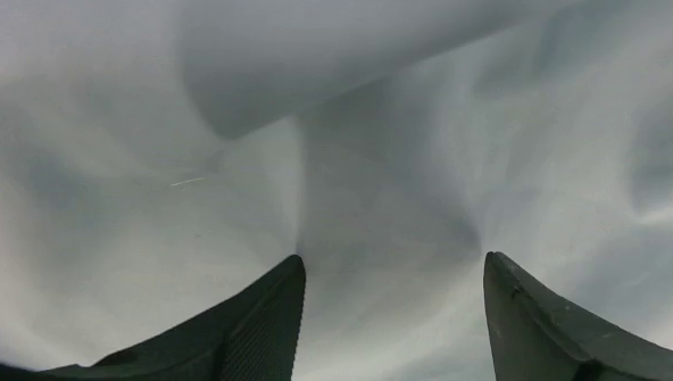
What's the additional depth of the point at (235,68) compared with the point at (553,299)?
=> Roughly 1.2 in.
Guess how far the point at (283,221) is from the lens.
=> 5.8 in from the camera.
Taking 10 in as the threshold, is the point at (326,366) beyond it from the camera? Answer yes or no.
=> No
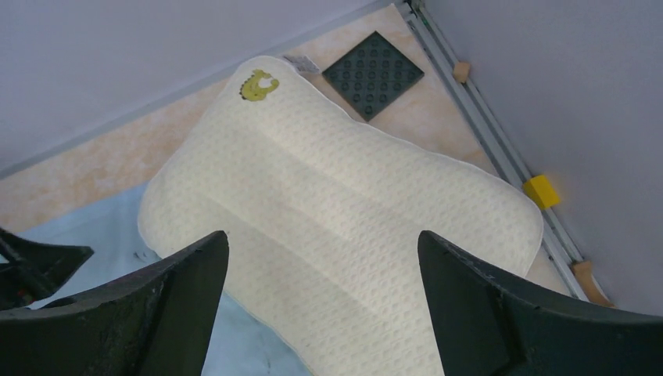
What's the additional depth of the point at (245,222) compared with the point at (546,330)?
=> Roughly 16.3 in.
Guess how far the point at (490,268) is from the lens.
=> 3.8 in from the camera.
Taking 10 in as the threshold, is the point at (241,311) beyond it from the camera? Answer yes or no.
=> Yes
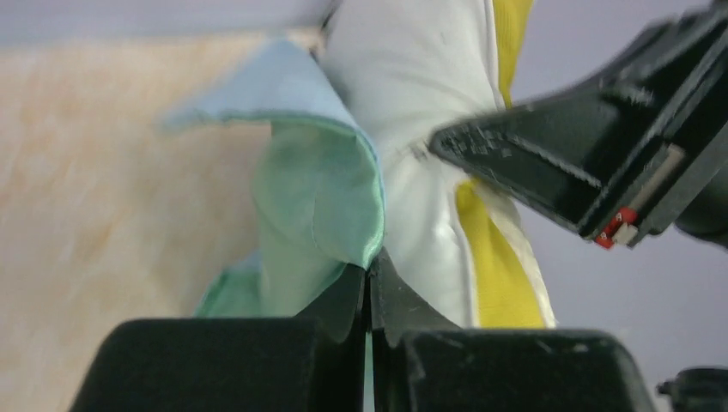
What's the additional depth of the point at (644,299) compared with the point at (56,318)?
=> Roughly 11.3 in.
Guess how far the point at (336,241) is from the lens.
=> 5.3 in from the camera.
Taking 40 in as the threshold, is the point at (666,353) beyond it from the camera? Answer yes or no.
=> No
